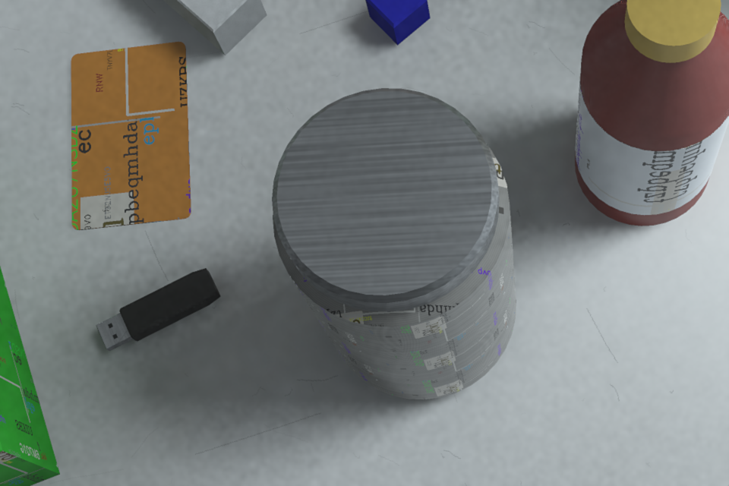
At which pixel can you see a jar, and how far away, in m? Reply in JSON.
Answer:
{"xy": [399, 240], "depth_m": 0.428}

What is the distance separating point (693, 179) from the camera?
53.4 cm

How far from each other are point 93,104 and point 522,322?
219 millimetres

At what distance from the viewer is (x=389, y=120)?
0.441 meters

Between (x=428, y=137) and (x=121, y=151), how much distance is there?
22.0 cm

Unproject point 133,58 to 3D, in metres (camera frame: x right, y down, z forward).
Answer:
(-0.106, -0.085, 0.628)

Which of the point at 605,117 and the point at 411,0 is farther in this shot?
the point at 411,0

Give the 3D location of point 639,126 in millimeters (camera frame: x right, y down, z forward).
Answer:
(96, -41, 479)

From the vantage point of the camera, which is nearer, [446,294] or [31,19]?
[446,294]

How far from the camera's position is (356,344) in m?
0.480

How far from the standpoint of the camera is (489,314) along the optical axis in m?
0.484

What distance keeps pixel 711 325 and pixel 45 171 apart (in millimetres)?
299

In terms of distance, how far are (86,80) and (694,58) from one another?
0.293 metres

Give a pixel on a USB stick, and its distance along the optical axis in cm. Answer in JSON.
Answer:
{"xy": [159, 309], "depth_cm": 58.1}

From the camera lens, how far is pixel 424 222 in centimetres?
42.9

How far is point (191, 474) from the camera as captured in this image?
56.8cm

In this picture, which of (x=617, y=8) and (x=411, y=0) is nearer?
(x=617, y=8)

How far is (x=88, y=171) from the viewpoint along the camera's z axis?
0.614 metres

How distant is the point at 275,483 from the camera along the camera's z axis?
0.563 m
